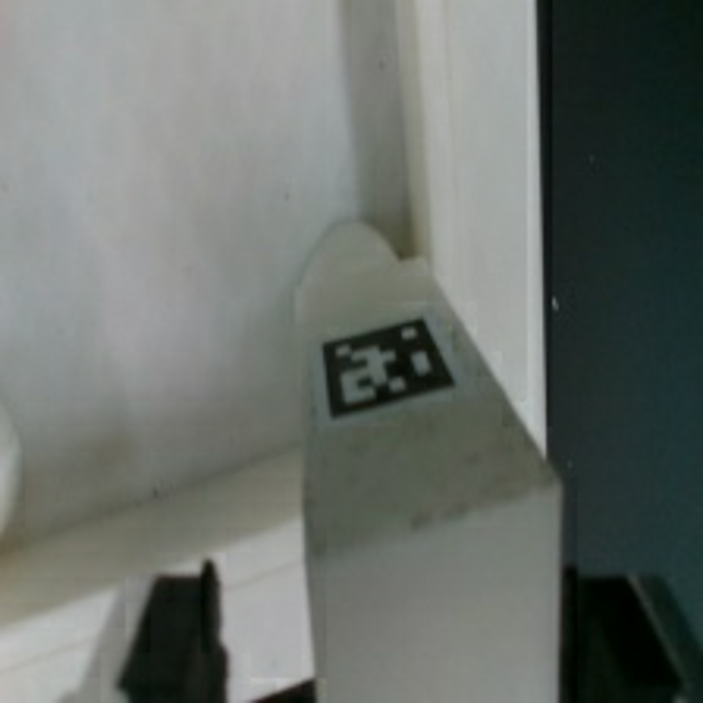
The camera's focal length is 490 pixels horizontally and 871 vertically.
true distance the spot at pixel column 481, row 469 to the spot at pixel column 371, row 246	76 millimeters
range the spot at pixel column 553, row 425 to the spot at pixel column 547, row 86	61 millimeters
depth reading for the spot at pixel column 481, row 469	65 millimeters
the spot at pixel column 309, row 450 or the spot at pixel column 547, row 86 farther away	the spot at pixel column 547, row 86
distance between the spot at pixel column 309, row 450 and the spot at pixel column 488, row 233	64 millimeters
farther item, the spot at pixel column 553, row 425 vs the spot at pixel column 371, row 246	the spot at pixel column 553, row 425
larger camera distance the spot at pixel column 488, row 233 or the spot at pixel column 290, row 440	the spot at pixel column 290, row 440
